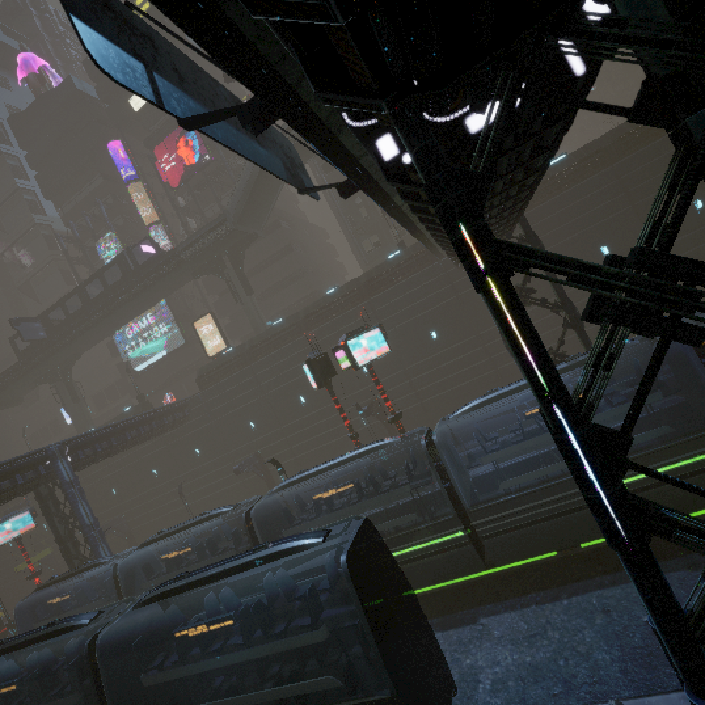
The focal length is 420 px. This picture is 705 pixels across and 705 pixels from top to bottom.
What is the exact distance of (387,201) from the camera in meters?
12.4

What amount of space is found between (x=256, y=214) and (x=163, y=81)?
33015 mm

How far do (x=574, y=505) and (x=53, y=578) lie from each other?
84.9 ft

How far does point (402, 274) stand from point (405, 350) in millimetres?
5813

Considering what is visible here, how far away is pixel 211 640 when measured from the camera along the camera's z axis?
1052 cm

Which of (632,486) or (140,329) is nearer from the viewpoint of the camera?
(632,486)

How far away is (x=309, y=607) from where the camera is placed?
9.20 metres

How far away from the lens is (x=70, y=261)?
52311 mm

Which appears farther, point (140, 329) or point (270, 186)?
point (140, 329)

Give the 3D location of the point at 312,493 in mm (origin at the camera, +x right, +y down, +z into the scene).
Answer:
(-3332, 11600, 34760)

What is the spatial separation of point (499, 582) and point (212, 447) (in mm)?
29594

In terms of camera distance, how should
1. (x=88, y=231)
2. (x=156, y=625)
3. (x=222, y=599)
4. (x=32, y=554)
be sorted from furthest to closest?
(x=88, y=231) → (x=32, y=554) → (x=156, y=625) → (x=222, y=599)

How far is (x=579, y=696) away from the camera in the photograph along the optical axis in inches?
397

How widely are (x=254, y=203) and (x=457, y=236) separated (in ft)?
118

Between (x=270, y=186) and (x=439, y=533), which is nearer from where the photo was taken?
(x=439, y=533)

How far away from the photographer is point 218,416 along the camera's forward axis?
3769 cm

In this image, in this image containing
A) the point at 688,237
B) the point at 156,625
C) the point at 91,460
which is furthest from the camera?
the point at 91,460

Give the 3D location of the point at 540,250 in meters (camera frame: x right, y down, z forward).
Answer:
(1.88, -1.02, 4.22)

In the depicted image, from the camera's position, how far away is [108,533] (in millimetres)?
40507

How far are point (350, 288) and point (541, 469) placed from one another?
883 inches

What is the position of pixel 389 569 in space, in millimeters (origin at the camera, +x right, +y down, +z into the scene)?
(895, 5236, 10241)

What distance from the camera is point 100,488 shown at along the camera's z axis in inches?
1697

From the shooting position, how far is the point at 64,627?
40.8 feet
